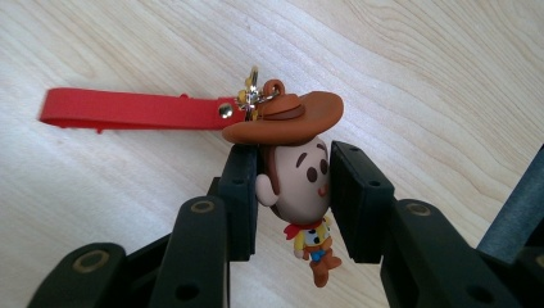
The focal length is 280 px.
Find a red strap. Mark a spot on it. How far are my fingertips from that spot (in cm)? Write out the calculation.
Where the fingertips would meet: pixel (293, 170), depth ~ 11.2 cm
Red strap: pixel (128, 109), depth ~ 15.1 cm
Forward = object depth - fingertip depth = 15.1 - 11.2 = 3.9 cm
Right of the fingertips ~ -8.6 cm
Down from the fingertips ~ -3.0 cm
Straight-line distance = sqrt(forward**2 + right**2 + down**2) = sqrt(3.9**2 + (-8.6)**2 + (-3.0)**2) = 9.9 cm
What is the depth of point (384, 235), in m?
0.078
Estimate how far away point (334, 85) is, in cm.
18.2
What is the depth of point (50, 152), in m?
0.151
